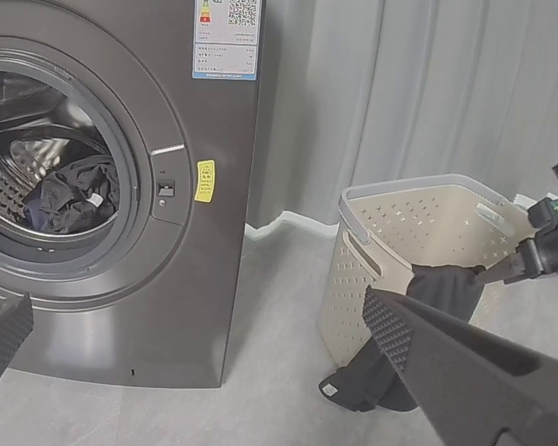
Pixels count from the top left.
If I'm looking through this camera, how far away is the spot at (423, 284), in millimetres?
523 millimetres

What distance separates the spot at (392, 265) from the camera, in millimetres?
566 millimetres

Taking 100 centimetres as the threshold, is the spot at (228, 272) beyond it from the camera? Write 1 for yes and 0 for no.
0

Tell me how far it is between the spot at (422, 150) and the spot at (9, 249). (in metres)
1.17 metres

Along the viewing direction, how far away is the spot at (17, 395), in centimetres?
56 centimetres

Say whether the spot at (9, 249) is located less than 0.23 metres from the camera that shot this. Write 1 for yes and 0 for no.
0

